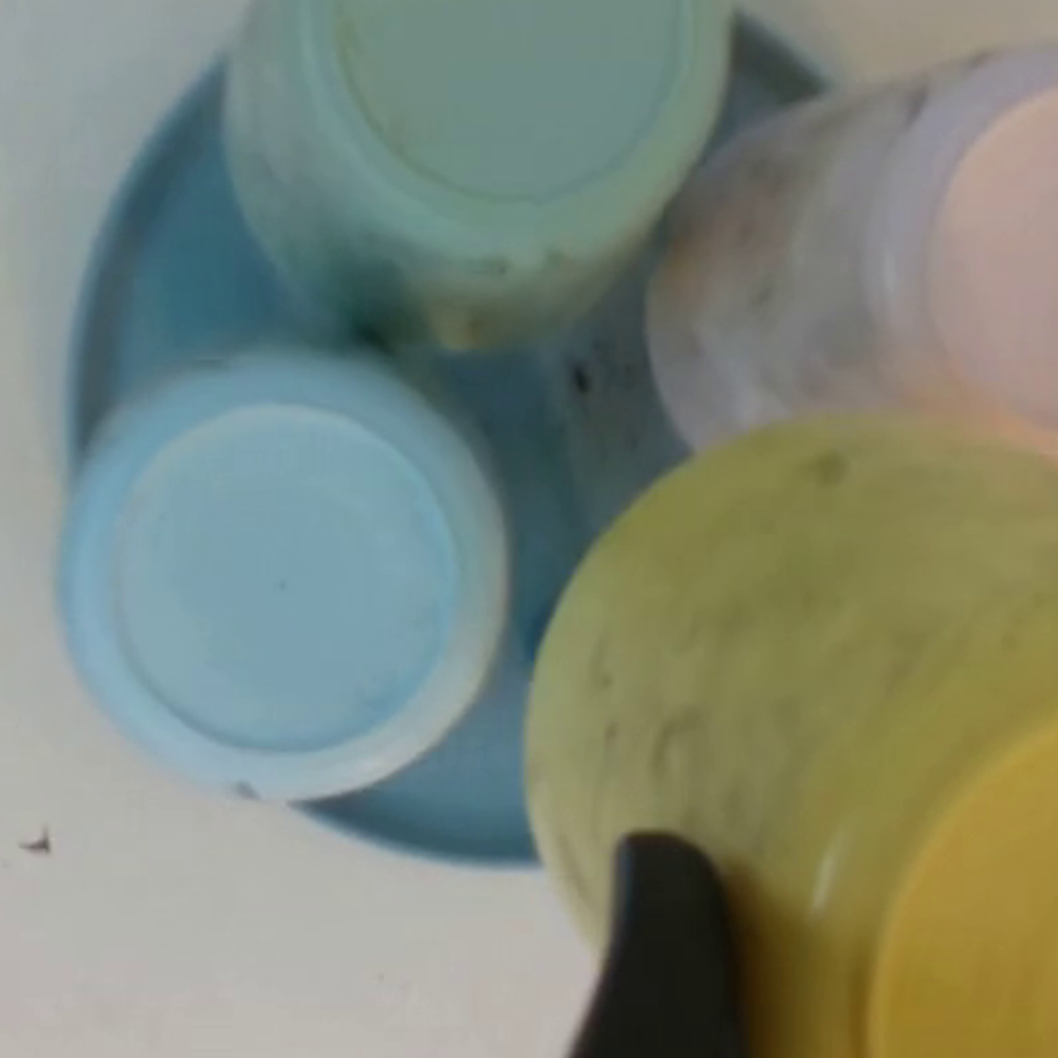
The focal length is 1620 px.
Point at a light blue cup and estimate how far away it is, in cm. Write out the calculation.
Position in the image: (285, 543)
Endpoints: (60, 573), (508, 573)
Span in the image = 508 - 60 = 448 px
Physical span: about 5.8 cm
Depth = focal length * physical span / span in the image = 1620 * 5.8 / 448 = 21.0 cm
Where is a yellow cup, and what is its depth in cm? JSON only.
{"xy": [994, 731], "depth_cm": 10.2}
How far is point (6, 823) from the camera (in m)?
0.35
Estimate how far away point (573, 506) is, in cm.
35.8
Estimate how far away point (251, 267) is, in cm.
34.5
